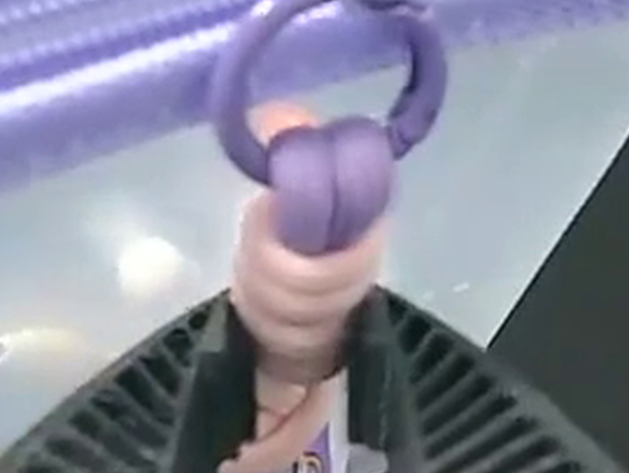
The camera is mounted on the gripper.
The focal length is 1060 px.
Compared with point 110,464, is point 595,394 closer to the camera? Return a boolean.
false
Compared with point 467,383, is point 52,378 closer to the camera? Return a boolean.
false
Compared with point 394,380, is point 597,308 closer to the camera? Return a boolean.
false
How far apart are point 597,308 and point 467,383 in real space, point to point (meters)? Just the number.
0.231
